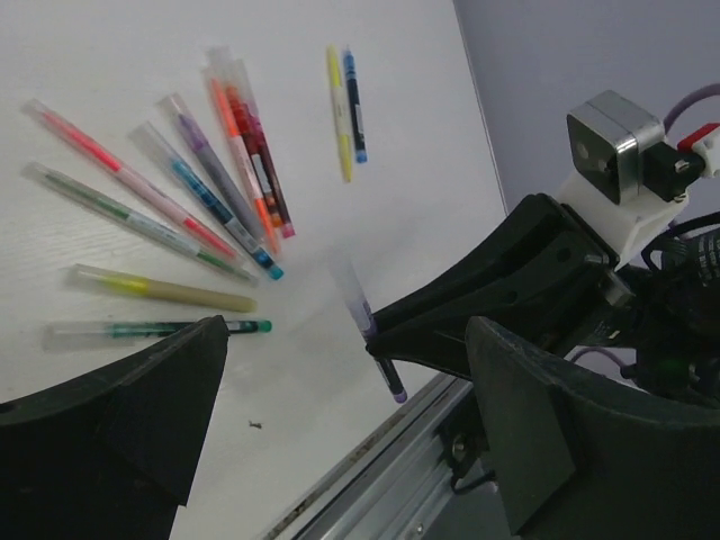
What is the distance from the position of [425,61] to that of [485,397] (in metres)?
0.545

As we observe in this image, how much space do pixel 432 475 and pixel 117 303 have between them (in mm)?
361

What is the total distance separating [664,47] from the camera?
0.574m

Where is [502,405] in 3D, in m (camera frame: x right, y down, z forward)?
(0.036, 0.033, 0.113)

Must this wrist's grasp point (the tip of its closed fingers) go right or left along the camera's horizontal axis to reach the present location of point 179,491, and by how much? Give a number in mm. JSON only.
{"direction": "left", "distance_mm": 41}

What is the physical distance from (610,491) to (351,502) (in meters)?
0.349

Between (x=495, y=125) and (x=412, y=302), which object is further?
(x=495, y=125)

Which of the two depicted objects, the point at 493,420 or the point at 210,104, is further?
the point at 210,104

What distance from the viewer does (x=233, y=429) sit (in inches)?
11.97

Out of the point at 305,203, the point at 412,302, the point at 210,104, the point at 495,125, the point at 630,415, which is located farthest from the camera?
the point at 495,125

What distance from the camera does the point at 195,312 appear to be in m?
0.293

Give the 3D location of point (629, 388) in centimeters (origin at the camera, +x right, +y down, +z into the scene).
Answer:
(5.2, 2.2, 8.5)

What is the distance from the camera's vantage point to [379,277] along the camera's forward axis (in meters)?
0.444

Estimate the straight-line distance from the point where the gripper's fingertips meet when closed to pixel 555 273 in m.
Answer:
0.116

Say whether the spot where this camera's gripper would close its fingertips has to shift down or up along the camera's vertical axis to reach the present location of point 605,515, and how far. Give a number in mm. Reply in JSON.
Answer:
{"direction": "down", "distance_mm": 22}

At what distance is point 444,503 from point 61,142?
1.553ft

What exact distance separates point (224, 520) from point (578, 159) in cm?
30.8

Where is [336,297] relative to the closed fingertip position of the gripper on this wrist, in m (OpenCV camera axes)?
(-0.018, 0.003, 0.247)

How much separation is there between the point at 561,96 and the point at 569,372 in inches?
27.15

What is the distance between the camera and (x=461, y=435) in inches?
19.70

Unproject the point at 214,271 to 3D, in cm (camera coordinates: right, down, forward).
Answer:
(-10.4, -0.3, 30.7)

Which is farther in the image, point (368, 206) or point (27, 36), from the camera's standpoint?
point (368, 206)

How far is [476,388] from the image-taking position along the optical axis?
0.459 ft

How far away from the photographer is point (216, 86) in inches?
12.82

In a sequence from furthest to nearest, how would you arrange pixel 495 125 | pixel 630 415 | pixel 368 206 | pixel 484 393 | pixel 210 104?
pixel 495 125 → pixel 368 206 → pixel 210 104 → pixel 484 393 → pixel 630 415

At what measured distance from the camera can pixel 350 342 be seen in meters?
0.402

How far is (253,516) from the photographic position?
0.307 meters
